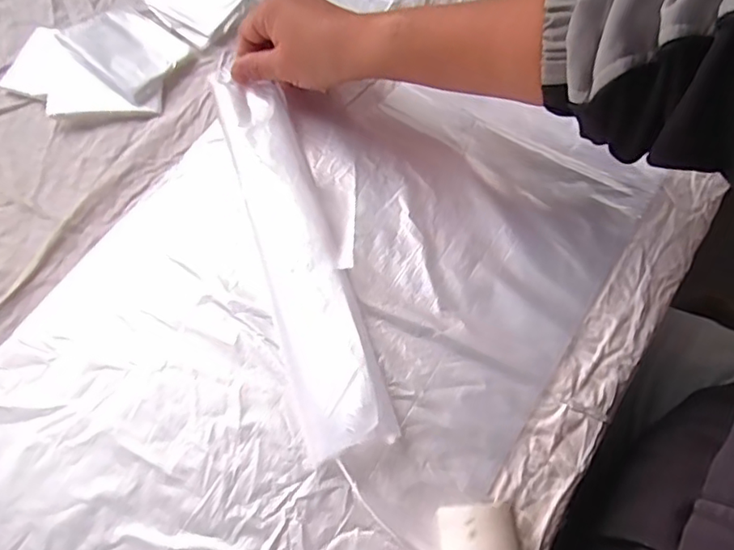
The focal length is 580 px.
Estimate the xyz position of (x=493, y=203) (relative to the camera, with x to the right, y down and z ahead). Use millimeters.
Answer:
(88, -50, 403)

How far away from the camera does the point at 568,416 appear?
0.342 meters

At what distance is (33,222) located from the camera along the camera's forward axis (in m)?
0.408

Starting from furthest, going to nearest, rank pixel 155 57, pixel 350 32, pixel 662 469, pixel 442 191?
pixel 155 57 → pixel 442 191 → pixel 350 32 → pixel 662 469

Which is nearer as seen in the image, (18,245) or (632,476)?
(632,476)

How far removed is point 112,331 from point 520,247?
27.4 centimetres

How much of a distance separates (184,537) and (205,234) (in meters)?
0.190

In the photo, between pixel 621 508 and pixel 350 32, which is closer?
pixel 621 508

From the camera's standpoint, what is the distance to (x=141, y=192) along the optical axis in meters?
0.416

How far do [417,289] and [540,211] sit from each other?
10.5cm

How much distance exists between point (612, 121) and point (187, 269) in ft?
0.910

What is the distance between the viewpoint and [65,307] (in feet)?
1.244

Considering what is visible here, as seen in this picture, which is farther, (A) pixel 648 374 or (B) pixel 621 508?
(A) pixel 648 374

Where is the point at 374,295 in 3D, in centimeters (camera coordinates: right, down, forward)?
(0.5, 1.3, 37.7)

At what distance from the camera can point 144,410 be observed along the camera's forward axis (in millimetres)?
350

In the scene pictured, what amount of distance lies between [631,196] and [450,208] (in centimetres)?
12.5

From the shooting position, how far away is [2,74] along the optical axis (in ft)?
1.507

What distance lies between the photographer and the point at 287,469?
33.2 cm

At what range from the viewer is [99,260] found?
1.286 feet

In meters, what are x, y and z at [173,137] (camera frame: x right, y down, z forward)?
(-0.146, -0.104, 0.435)

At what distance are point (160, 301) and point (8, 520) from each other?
14.9 cm

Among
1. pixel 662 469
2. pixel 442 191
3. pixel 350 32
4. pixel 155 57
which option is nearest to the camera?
pixel 662 469

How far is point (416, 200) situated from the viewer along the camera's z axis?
1.327ft
